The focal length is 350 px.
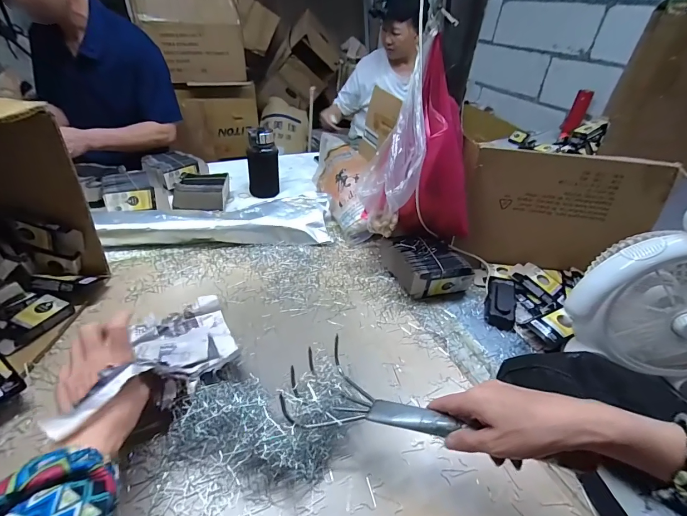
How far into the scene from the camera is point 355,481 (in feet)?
1.315

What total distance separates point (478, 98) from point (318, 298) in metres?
2.020

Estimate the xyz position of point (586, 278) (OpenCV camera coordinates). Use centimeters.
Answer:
(36.8, 3.2, 52.5)

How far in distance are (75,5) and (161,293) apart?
2.988 feet

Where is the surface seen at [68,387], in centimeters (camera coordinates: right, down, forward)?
(-28.3, 13.2, 35.6)

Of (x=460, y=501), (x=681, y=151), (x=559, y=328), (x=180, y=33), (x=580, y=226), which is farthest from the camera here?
(x=180, y=33)

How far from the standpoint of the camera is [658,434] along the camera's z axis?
241mm

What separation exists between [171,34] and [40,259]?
5.573 ft

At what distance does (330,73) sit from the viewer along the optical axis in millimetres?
2414

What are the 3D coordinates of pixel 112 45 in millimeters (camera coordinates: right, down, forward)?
(-676, -619, 1013)

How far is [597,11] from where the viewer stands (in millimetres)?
1500

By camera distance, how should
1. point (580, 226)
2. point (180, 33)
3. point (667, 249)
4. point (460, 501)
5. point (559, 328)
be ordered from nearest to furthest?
point (460, 501) → point (667, 249) → point (559, 328) → point (580, 226) → point (180, 33)

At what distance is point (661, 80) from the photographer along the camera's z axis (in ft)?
3.078

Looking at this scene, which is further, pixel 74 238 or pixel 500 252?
pixel 500 252

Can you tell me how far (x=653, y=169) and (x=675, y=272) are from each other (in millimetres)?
186

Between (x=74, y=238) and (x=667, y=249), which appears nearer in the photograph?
(x=667, y=249)

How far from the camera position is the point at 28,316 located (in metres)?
0.525

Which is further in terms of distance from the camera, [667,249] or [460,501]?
[667,249]

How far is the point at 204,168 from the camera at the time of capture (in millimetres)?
968

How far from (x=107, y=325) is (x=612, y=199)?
32.58 inches

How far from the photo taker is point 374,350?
0.562 metres

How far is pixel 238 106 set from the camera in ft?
7.465

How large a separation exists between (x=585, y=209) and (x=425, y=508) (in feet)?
1.979
